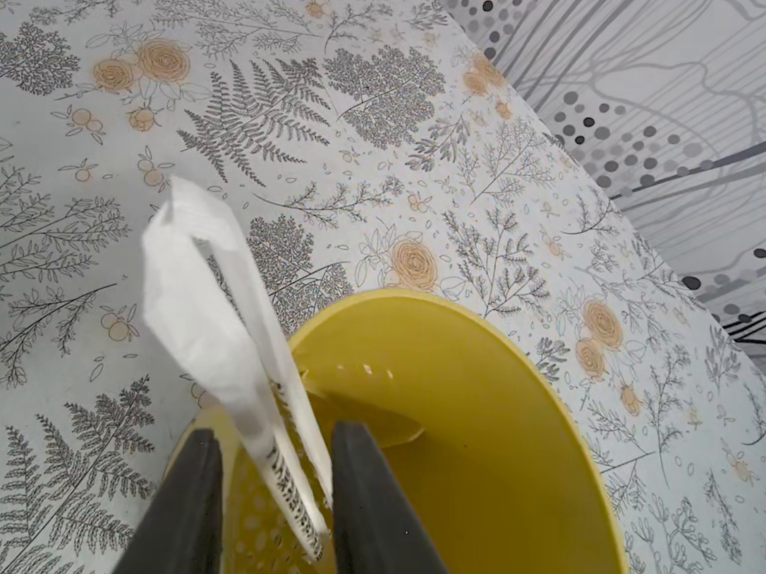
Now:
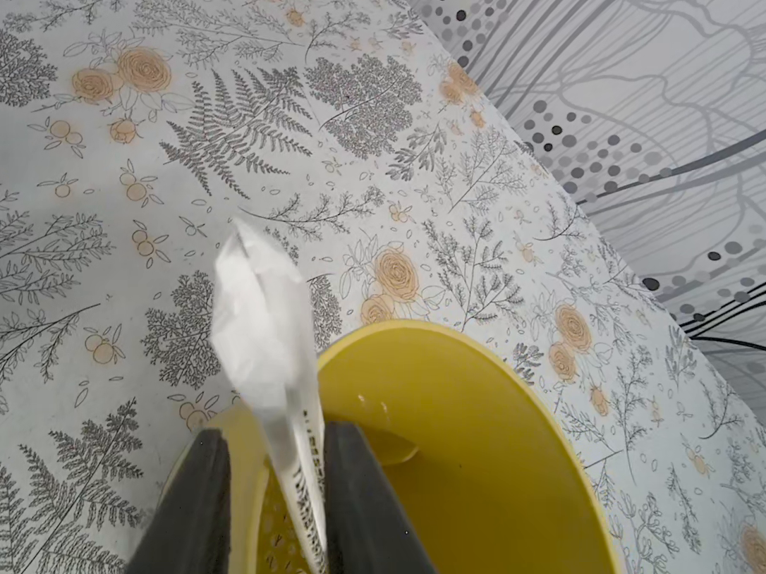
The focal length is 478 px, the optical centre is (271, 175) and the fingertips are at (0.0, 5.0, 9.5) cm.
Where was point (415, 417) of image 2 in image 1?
[417, 392]
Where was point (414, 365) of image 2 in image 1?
[411, 338]
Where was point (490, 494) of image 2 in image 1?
[496, 474]
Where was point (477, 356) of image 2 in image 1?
[482, 333]
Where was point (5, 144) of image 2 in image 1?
[29, 130]
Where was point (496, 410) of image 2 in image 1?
[500, 388]
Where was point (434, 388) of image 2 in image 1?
[437, 364]
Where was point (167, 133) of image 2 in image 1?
[185, 122]
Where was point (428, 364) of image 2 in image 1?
[426, 337]
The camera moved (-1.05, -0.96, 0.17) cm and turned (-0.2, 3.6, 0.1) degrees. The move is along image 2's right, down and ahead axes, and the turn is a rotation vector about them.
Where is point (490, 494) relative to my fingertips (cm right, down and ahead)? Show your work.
Same point in image 1: (496, 474)
Lens distortion: small
Corrected for the turn = (496, 474) rotated by (0.2, -3.6, -0.1) degrees = (460, 463)
Parallax in y = 463 − 494 = -31 px
Pixels from centre = 463 − 175 = 288 px
Depth = (focal length × move down − pixels from centre × move ahead) ÷ parallax = (478 × (-0.96) − 288 × 0.17) ÷ (-31) = (-458.88 − 48.96) ÷ (-31) = -507.84 ÷ (-31) = 16.4 cm
Right of the camera ≈ 7.5 cm
Down from the camera ≈ 10.3 cm
From the fingertips = (right, down, depth) − fingertips = (7.5, 10.3, 16.4) − (0.0, 5.0, 9.5) = (7.5, 5.3, 6.9) cm
Between the fingers? no
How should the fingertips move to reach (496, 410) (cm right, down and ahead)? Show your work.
Same point in image 1: (500, 388)
Lens distortion: small
Corrected for the turn = (500, 388) rotated by (0.2, -3.6, -0.1) degrees = (464, 380)
Parallax in x = 464 − 496 = -32 px
Pixels from centre = 464 − 271 = 193 px
Depth = (focal length × move right − pixels from centre × move ahead) ÷ parallax = (478 × (-1.05) − 193 × 0.17) ÷ (-32) = (-501.9 − 32.81) ÷ (-32) = -534.71 ÷ (-32) = 16.7 cm
Right of the camera ≈ 7.9 cm
Down from the camera ≈ 7.7 cm
From the fingertips = (right, down, depth) − fingertips = (7.9, 7.7, 16.7) − (0.0, 5.0, 9.5) = (7.9, 2.7, 7.2) cm
Between the fingers? no
